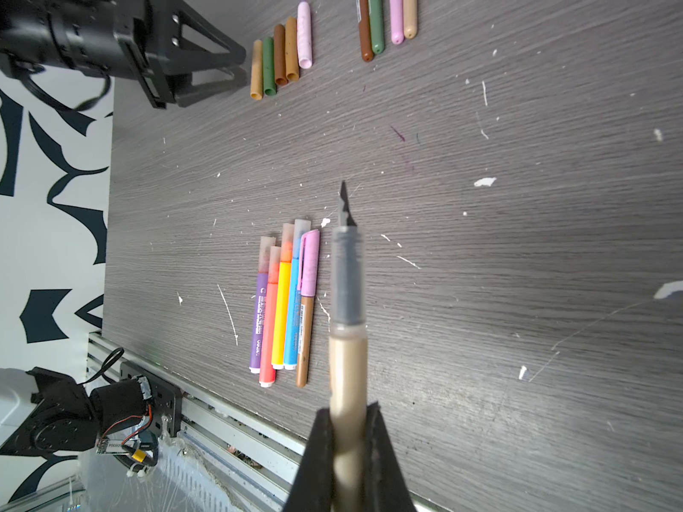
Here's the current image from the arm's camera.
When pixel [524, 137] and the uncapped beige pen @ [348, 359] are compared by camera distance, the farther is pixel [524, 137].
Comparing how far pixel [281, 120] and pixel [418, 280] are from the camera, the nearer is pixel [418, 280].
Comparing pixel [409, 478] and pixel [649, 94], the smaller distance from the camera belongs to pixel [649, 94].
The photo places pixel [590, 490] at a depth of 150 mm.
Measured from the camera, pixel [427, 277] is 209 mm away.
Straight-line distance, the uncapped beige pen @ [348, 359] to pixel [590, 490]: 176 mm.
